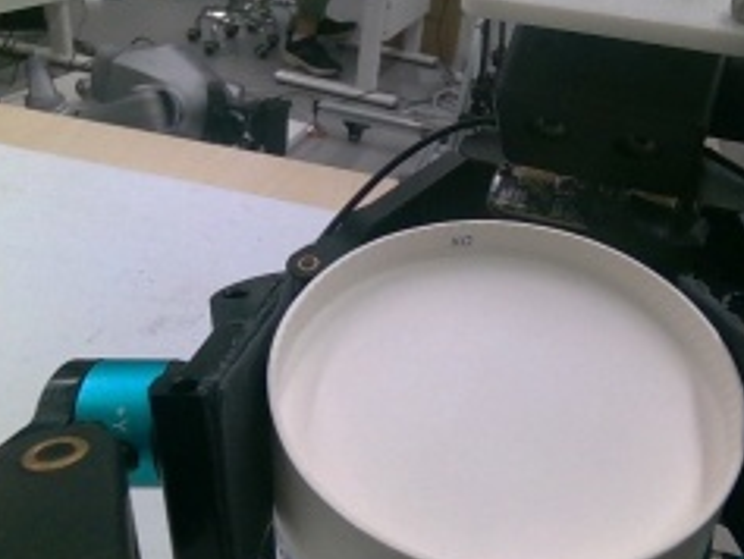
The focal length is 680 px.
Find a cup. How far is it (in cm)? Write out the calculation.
Pixel: (510, 412)
Edges: (277, 456), (742, 456)
Apparent size = 742 - 277 = 465 px
Actual size ~ 5.1 cm
Depth = focal length * actual size / apparent size = 680 * 5.1 / 465 = 7.5 cm
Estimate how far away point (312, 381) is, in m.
0.085
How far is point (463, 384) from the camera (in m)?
0.085
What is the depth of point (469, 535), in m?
0.070
